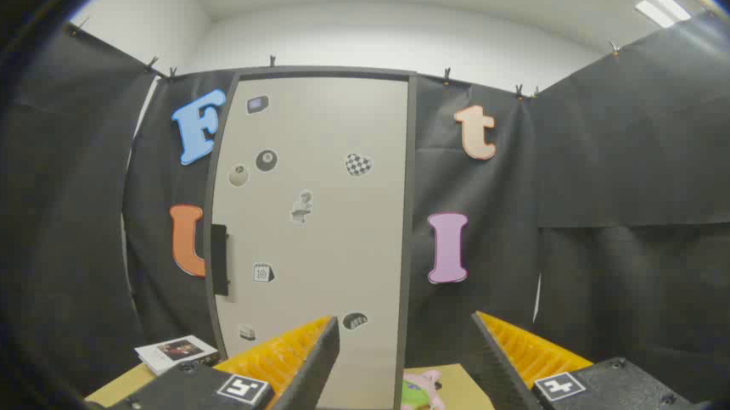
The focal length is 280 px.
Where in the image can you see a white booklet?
(175, 352)

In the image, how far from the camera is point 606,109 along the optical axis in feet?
1.821

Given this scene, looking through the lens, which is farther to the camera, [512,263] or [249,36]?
[249,36]

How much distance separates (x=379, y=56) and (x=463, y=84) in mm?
420

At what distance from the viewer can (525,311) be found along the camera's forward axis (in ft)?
3.056

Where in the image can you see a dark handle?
(219, 259)

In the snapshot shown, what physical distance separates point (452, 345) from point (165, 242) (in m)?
1.300

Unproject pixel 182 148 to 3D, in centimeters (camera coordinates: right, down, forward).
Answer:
(-83.8, -30.3, 104.3)

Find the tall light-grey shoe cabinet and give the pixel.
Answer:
(317,242)

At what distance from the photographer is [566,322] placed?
0.698m

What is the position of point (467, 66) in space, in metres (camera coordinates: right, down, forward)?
(0.454, -0.756, 1.091)

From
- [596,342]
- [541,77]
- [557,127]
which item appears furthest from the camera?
[541,77]

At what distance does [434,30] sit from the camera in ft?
3.681

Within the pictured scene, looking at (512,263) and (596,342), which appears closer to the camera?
(596,342)

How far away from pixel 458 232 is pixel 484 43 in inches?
43.91

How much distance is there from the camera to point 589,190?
0.673 m

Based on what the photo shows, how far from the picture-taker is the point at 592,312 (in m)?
0.592

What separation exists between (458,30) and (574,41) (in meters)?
0.873

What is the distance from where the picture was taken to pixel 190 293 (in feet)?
3.157

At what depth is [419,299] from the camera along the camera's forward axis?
3.094 ft
